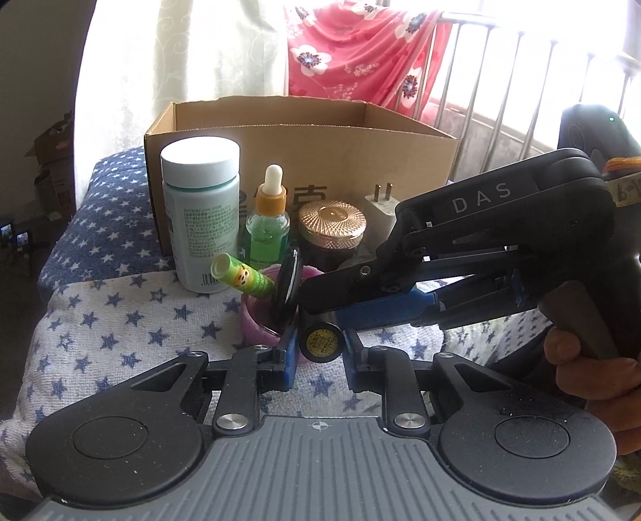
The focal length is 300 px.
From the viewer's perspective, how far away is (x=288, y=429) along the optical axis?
0.188 feet

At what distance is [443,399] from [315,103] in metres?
0.435

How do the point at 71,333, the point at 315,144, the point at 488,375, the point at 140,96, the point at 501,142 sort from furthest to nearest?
the point at 501,142 → the point at 140,96 → the point at 315,144 → the point at 71,333 → the point at 488,375

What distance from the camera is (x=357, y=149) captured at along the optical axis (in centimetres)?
26.0

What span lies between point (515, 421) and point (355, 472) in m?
0.039

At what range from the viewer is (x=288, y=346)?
0.106 metres

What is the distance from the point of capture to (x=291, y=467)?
4.6 cm

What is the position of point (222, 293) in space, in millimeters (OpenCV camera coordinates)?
(-66, 24, 196)

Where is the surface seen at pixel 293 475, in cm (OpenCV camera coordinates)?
(-0.4, 4.0, 4.4)

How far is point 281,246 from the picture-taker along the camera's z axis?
202 millimetres

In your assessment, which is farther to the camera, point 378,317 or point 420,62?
point 420,62

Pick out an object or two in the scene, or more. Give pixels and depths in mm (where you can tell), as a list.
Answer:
- black oval case (289,289): 138 mm
- pink cup (261,321)
- gold-lidded jar (331,221): 257 mm
- green dropper bottle (267,233): 191 mm
- green lip balm (244,279)
- white bottle (200,213): 155 mm

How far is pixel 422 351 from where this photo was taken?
0.181 metres

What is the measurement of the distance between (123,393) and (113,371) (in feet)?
0.324

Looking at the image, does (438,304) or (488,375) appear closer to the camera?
(488,375)

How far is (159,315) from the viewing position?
6.68 inches

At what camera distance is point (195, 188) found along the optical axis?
0.482 ft

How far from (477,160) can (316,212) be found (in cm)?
103.4
